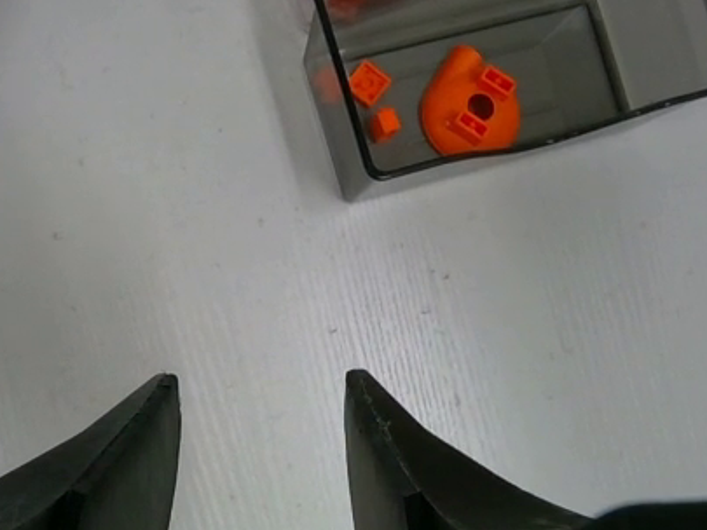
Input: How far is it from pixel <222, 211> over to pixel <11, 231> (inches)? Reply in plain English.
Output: The vector from pixel <222, 211> to pixel <11, 231> has a length of 4 inches.
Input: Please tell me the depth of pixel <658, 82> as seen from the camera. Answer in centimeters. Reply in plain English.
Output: Pixel <658, 82> sits 33 centimeters from the camera.
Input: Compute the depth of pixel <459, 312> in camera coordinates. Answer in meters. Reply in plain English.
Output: The depth of pixel <459, 312> is 0.33 meters.
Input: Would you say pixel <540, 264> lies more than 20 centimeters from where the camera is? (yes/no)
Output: Yes.
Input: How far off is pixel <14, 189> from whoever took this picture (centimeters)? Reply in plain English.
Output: The distance from the camera to pixel <14, 189> is 29 centimeters.
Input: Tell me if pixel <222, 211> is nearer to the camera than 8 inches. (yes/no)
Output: No.
